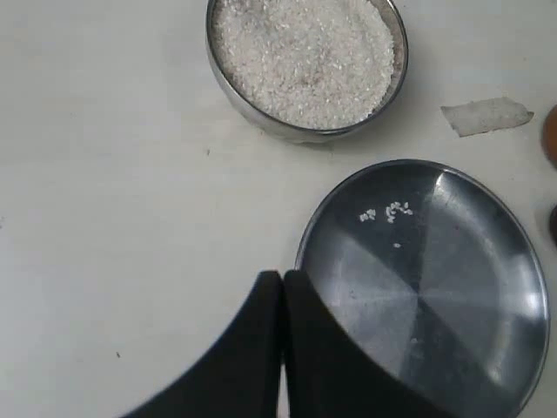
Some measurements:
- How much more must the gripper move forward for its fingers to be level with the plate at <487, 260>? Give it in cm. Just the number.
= 19.7
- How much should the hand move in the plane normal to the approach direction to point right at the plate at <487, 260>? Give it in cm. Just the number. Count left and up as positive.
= [-16.3, -9.9]
